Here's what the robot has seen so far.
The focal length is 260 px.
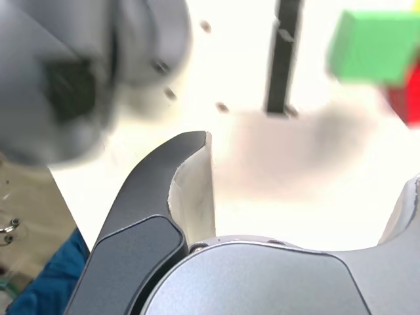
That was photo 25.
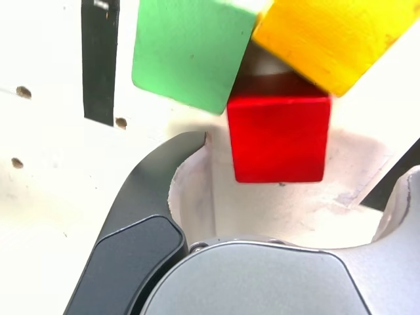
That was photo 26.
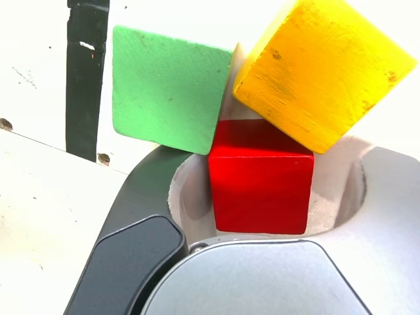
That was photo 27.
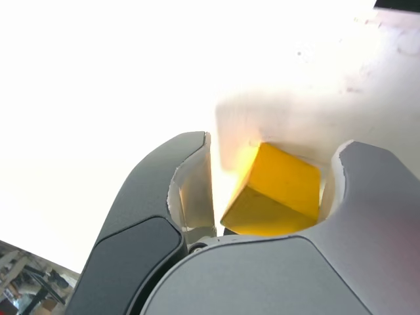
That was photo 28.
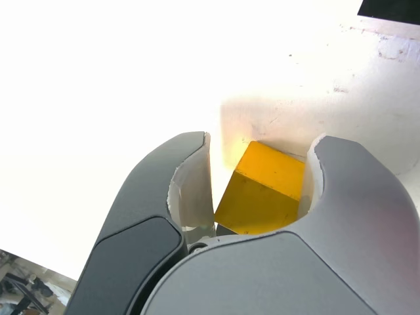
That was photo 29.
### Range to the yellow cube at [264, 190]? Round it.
around 0.12 m

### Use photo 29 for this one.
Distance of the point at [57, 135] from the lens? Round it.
around 0.23 m

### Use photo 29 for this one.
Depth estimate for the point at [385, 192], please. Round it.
around 0.07 m

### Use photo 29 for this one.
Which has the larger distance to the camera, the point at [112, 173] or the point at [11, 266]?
the point at [11, 266]

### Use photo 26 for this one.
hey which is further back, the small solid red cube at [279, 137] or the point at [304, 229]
the point at [304, 229]

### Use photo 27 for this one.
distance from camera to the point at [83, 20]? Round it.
around 0.12 m

